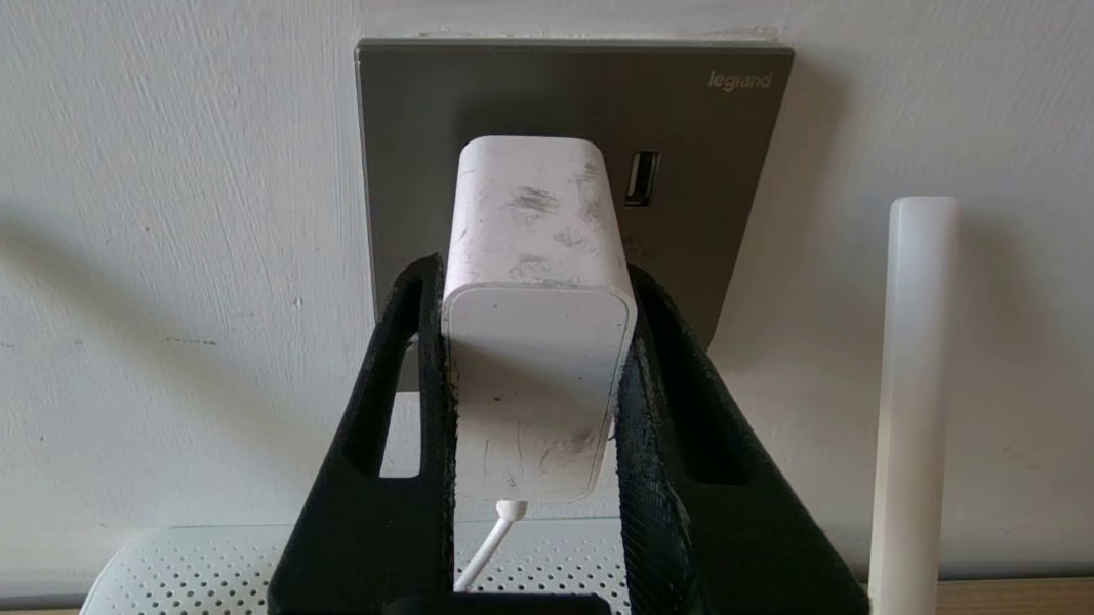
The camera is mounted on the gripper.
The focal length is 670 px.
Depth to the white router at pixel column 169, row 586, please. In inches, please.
7.7

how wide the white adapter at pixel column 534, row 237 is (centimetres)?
2.9

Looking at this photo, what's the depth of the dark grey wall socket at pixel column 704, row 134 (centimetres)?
14.3

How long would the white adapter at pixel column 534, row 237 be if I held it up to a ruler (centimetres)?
7.1

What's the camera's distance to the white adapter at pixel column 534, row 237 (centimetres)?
10.8

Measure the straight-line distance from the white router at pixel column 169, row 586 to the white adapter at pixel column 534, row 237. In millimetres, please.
162

